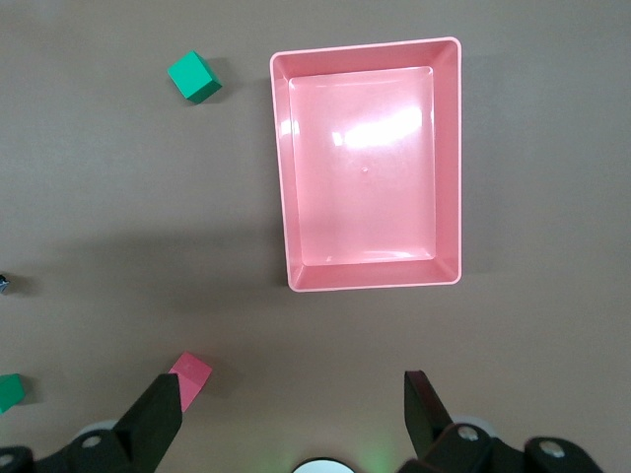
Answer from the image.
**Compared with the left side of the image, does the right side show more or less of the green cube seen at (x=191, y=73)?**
Less

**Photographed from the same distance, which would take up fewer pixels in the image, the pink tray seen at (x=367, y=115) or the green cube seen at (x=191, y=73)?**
The green cube

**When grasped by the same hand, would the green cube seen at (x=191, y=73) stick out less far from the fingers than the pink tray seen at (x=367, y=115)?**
Yes

